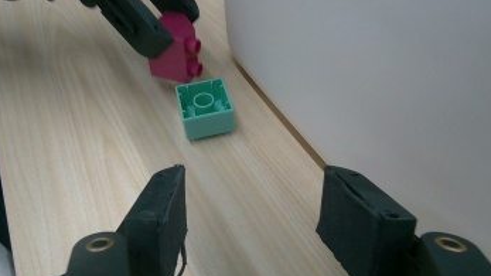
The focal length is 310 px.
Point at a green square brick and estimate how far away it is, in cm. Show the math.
Position in the image: (207, 108)
Edge pixels: (200, 80), (212, 136)
Span in pixels = sqrt((212 - 200)^2 + (136 - 80)^2) = 57 px
True span ≈ 3.8 cm
Distance from the camera = focal length * true span / span in pixels = 310 * 3.8 / 57 = 20.7 cm
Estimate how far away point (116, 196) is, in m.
0.182
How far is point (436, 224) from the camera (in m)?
0.120
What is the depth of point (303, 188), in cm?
17.9
